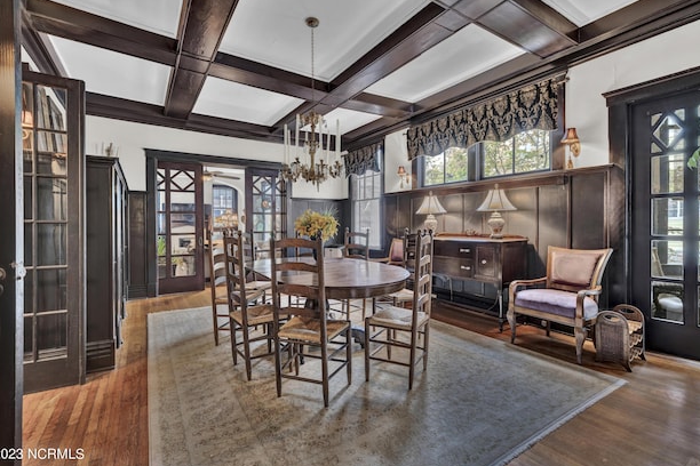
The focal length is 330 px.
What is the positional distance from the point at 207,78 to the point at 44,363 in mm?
3434

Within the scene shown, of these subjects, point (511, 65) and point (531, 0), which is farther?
point (511, 65)

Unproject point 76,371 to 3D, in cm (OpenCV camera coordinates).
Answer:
(-197, 100, 238)

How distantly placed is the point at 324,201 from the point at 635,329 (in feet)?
17.7

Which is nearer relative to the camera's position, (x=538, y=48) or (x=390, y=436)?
(x=390, y=436)

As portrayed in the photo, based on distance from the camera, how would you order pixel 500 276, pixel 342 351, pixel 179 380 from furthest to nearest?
pixel 500 276 → pixel 342 351 → pixel 179 380

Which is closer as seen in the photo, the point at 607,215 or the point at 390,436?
the point at 390,436

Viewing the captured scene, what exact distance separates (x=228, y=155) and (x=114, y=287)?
371cm

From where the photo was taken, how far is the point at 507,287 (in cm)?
369

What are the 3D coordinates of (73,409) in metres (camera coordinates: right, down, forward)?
(-1.73, 1.11, 2.07)

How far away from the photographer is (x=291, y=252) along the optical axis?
6513 mm

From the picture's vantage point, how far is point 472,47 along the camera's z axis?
3398 millimetres

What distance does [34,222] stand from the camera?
7.34 ft

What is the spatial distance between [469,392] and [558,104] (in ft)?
10.1

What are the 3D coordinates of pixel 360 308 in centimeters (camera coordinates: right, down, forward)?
(14, 99, 431)

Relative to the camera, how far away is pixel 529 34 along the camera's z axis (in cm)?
294

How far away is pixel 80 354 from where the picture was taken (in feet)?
7.83

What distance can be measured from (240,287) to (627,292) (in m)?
3.43

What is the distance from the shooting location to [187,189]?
5.68 metres

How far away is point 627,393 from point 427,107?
3.96 m

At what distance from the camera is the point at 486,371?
2589mm

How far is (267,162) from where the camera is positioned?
6.39 meters

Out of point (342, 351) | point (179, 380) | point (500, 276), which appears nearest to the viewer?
point (179, 380)
